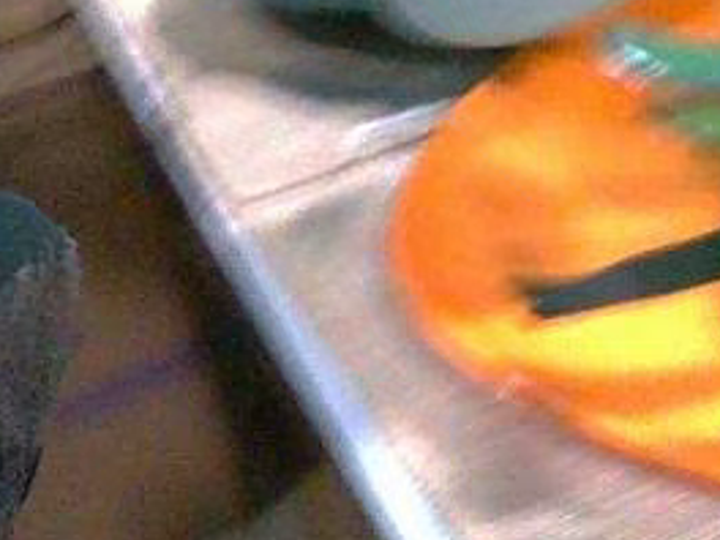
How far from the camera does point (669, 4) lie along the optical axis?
0.35 meters

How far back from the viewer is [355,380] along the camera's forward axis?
0.27m

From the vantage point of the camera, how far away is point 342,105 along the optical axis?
36.2 centimetres

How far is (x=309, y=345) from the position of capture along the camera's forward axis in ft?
0.93

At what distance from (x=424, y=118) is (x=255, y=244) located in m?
0.07

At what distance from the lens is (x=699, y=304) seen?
9.96 inches

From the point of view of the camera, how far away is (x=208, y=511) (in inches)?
39.66

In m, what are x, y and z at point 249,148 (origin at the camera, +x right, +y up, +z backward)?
(-0.036, 0.040, -0.358)

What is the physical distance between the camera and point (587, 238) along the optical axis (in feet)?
0.91

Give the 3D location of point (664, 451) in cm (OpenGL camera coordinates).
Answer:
(6.0, -3.5, -22.1)

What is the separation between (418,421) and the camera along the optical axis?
0.834ft

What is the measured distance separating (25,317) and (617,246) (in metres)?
0.20

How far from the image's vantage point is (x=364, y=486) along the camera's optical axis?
247mm

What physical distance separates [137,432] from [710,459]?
76.6 cm

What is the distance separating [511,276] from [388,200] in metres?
0.06

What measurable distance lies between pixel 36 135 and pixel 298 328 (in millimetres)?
582

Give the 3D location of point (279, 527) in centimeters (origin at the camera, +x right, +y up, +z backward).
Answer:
(-7.3, -23.2, -103.3)
